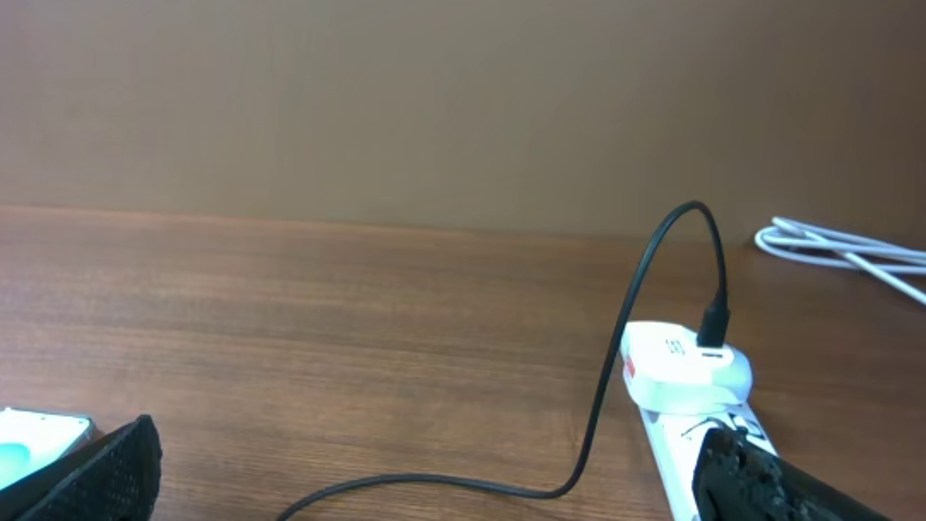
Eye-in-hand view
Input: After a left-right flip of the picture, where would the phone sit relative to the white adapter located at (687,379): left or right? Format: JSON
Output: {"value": "right"}
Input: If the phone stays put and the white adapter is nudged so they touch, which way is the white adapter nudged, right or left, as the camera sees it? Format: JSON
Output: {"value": "left"}
